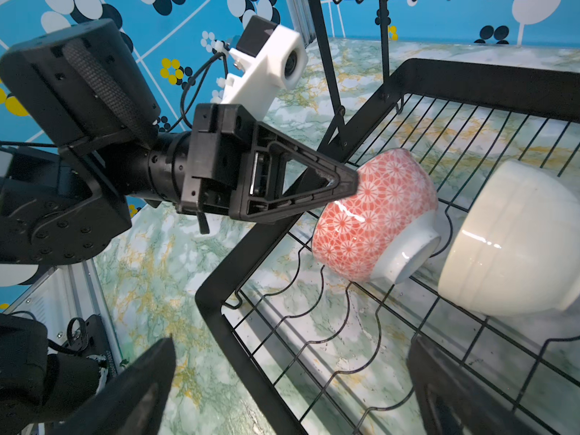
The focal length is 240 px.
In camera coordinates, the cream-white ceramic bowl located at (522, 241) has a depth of 15.2 centimetres.
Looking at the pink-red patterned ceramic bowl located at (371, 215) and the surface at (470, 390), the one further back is the pink-red patterned ceramic bowl located at (371, 215).
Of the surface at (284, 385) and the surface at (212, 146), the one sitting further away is the surface at (284, 385).
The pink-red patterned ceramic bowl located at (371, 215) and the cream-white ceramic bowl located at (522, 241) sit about 8.8 centimetres from each other.
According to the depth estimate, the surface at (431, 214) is 17.8 centimetres from the camera.
